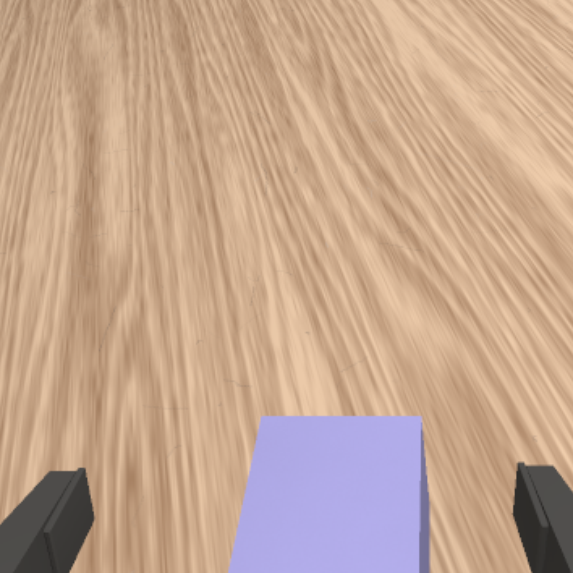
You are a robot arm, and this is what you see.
**distance from camera to the spot at pixel (18, 428)?
(a) 27.2 cm
(b) 88.6 cm
(c) 15.1 cm
(d) 49.1 cm**
(a)

**Gripper needs to go left or right to reach the spot at pixel (233, 465)?
(a) right
(b) left**
(b)

**Relative to the TCP, is the spot at pixel (18, 428) off to the right?
(a) Yes
(b) No**
(b)

